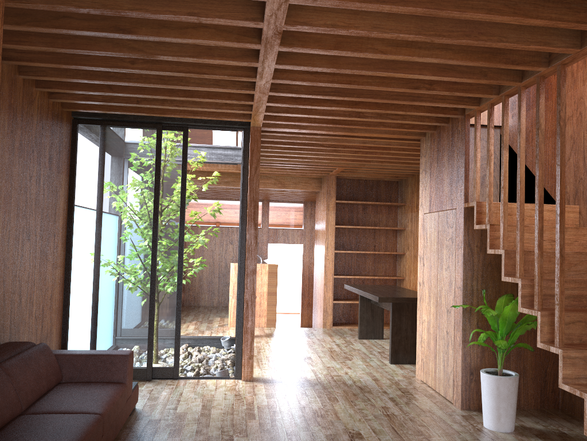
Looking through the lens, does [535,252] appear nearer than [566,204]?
Yes

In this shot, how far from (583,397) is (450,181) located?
209 cm

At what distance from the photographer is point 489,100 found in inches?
143

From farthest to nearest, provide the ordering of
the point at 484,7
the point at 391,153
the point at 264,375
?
the point at 391,153 → the point at 264,375 → the point at 484,7

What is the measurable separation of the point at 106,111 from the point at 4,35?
1.42 m

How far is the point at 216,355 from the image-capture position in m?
6.06

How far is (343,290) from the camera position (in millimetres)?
8051

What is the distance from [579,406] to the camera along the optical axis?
12.5ft

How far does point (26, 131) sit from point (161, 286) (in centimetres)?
172

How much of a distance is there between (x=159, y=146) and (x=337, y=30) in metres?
2.51

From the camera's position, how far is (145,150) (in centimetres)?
455

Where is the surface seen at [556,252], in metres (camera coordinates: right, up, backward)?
(1.43, -0.16, -2.87)

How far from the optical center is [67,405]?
9.11 feet

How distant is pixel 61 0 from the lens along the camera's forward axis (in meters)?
2.34

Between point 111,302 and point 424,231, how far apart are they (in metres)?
2.91

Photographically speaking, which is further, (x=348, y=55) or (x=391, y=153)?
(x=391, y=153)

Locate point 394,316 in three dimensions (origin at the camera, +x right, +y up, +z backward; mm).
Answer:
(985, -988, -5392)

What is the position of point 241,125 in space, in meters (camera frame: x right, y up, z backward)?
(-0.55, 0.89, -4.63)

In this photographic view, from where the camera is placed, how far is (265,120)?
441 cm

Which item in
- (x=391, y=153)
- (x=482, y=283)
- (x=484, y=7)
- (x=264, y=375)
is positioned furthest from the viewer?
(x=391, y=153)

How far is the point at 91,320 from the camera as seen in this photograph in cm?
443

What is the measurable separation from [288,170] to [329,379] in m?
3.43

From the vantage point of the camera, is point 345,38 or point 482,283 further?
point 482,283
